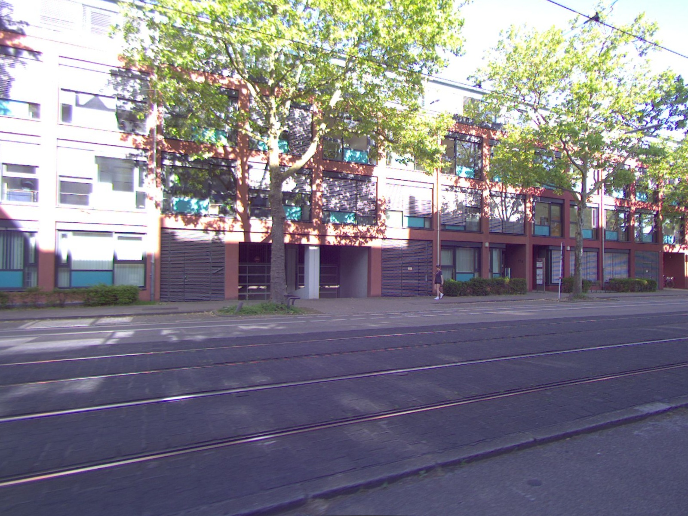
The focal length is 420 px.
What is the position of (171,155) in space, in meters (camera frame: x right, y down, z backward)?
(-7.67, -4.38, -19.41)

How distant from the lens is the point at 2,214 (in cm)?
1687

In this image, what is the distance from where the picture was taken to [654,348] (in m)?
6.87

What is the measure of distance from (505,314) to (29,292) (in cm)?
1679

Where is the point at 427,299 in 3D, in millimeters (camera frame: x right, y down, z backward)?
(4033, 1910, -20291)

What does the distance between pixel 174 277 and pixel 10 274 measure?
5813 mm

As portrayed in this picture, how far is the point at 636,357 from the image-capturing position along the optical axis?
20.1 feet

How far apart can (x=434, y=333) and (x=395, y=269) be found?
15145 mm

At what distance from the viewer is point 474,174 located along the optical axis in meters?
26.6

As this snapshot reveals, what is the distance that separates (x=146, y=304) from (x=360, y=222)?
1129 centimetres

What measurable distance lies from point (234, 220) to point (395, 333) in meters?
13.4

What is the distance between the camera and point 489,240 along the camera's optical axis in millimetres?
26694

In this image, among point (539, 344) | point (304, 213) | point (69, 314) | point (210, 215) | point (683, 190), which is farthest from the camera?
point (683, 190)

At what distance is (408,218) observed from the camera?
80.2ft

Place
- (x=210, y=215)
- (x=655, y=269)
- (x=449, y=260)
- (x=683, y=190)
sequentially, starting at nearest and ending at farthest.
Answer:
(x=210, y=215), (x=449, y=260), (x=683, y=190), (x=655, y=269)

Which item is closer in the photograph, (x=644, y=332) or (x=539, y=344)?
(x=539, y=344)

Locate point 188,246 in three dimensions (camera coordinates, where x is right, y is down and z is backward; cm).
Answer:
(-702, -51, -1959)

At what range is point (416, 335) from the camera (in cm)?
867

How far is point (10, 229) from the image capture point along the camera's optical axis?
688 inches

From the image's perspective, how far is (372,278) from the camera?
76.2ft

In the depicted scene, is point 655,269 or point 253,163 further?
point 655,269

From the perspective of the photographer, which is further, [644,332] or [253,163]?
[253,163]

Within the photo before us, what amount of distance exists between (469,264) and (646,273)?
17984 millimetres
